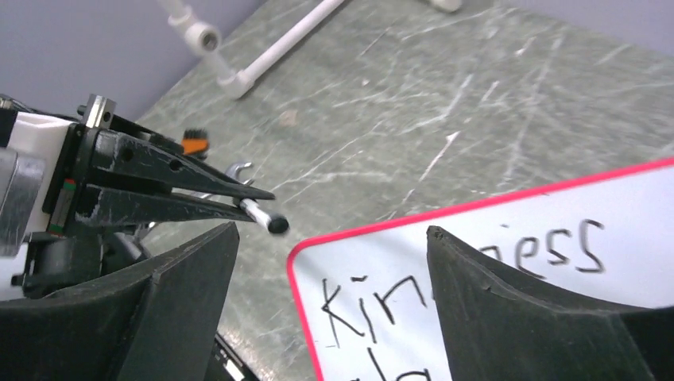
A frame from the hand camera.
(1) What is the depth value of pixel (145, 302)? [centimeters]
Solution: about 8.1 cm
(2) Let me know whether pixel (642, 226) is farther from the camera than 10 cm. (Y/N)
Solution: Y
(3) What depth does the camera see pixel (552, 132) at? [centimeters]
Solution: about 48.2 cm
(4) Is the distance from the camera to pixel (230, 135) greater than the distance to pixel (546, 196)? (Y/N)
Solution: Y
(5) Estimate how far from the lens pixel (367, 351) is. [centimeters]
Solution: about 30.6 cm
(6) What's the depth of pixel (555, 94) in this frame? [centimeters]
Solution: about 50.8 cm
